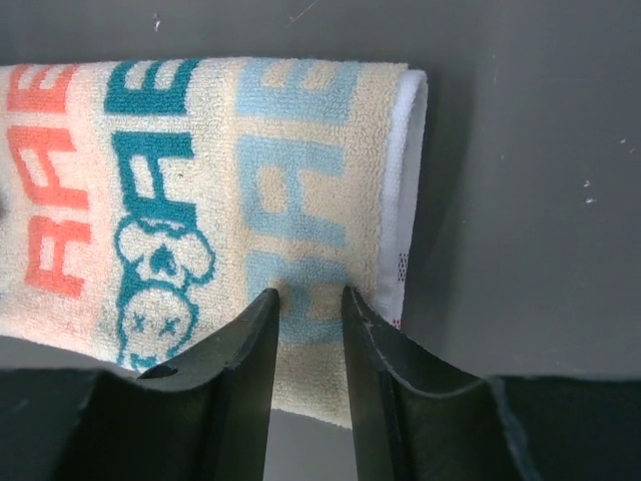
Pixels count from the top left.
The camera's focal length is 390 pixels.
Operator: For my depth test, please say which of the spot at pixel column 365, row 151 and the spot at pixel column 234, row 22 is the farther object.
Robot: the spot at pixel column 234, row 22
Operator: What is the distance between the spot at pixel column 547, row 278 and the spot at pixel column 313, row 323, measured point to point in mm?
Robot: 81 millimetres
Operator: Based on this photo, what's the distance between the spot at pixel column 188, row 219 and the spot at pixel column 305, row 383 in mm?
Robot: 78 millimetres
Operator: Looking at this photo, what's the depth of the spot at pixel column 188, row 219 in mm?
Robot: 156 millimetres
Operator: How far are the spot at pixel column 451, row 45 and the spot at pixel column 365, row 151 from each other in mm?
Robot: 48 millimetres
Operator: How far into the scene is the spot at pixel column 313, row 323, counting from the camera in mm?
Robot: 144 millimetres
